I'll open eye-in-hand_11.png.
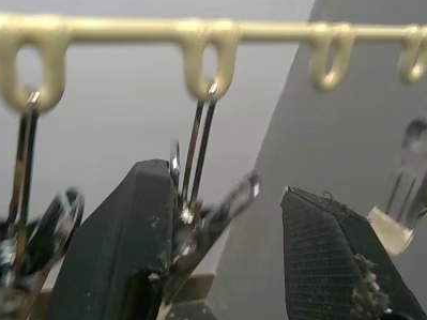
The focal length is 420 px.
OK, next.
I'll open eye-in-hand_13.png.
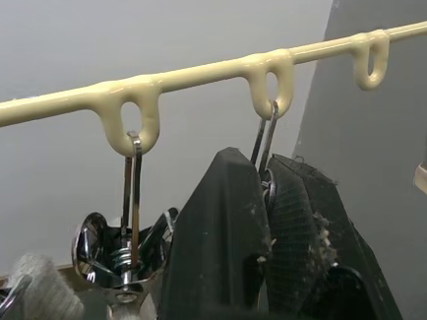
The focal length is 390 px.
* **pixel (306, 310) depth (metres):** 0.066
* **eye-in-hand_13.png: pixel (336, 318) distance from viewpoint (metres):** 0.064
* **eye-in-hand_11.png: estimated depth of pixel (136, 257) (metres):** 0.065
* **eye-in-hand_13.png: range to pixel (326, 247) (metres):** 0.067
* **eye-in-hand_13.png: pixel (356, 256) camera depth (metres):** 0.066
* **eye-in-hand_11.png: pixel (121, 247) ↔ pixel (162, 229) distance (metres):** 0.008
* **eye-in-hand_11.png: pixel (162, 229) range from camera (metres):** 0.070
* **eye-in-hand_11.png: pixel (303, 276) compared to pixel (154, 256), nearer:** pixel (154, 256)
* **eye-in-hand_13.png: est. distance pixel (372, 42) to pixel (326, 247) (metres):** 0.103
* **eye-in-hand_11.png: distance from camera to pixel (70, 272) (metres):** 0.064
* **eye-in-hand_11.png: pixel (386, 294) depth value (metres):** 0.065
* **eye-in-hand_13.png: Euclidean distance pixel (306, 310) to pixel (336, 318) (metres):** 0.005
